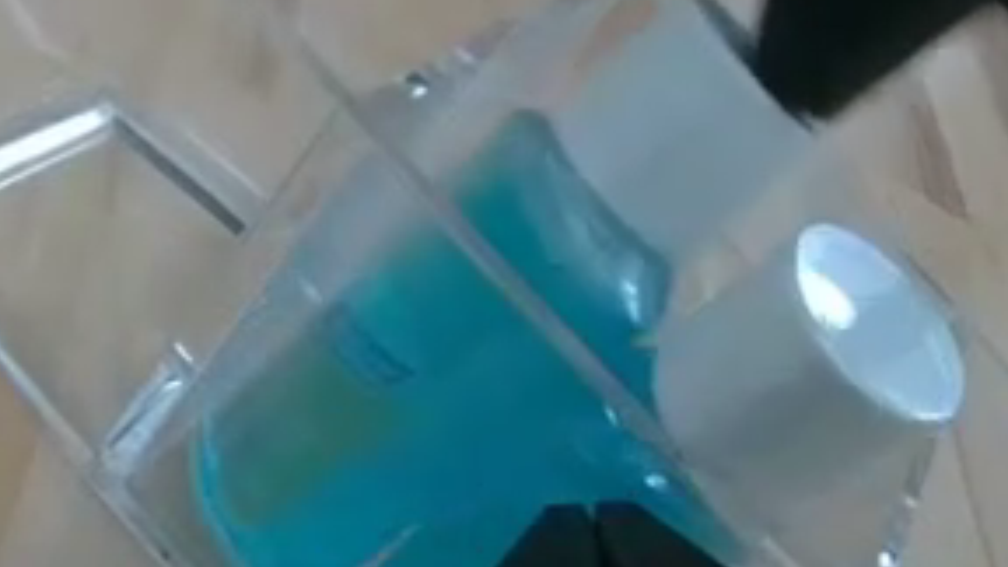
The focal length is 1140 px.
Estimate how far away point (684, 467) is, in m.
0.112
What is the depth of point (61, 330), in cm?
16.9
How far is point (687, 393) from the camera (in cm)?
11.0
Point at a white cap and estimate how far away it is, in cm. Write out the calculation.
Pixel: (680, 138)
Opposite edges: (610, 57), (744, 205)
Apparent span = √((744 - 610)² + (205 - 57)²) = 200 px
Actual span ≈ 2.1 cm
Depth = focal length × actual span / apparent span = 1140 × 2.1 / 200 = 12.0 cm
